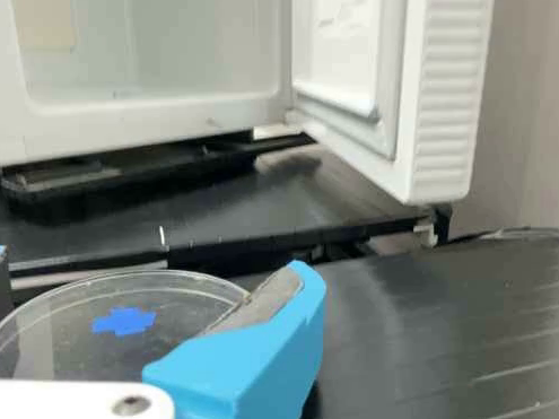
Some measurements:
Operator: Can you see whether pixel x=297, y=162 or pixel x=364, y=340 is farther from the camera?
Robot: It's pixel x=297, y=162.
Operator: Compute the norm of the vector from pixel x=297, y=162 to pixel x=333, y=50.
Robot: About 0.148 metres, straight-line.
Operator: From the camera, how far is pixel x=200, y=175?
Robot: 0.467 metres from the camera.
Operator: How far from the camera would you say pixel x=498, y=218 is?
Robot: Roughly 0.374 metres from the viewpoint.
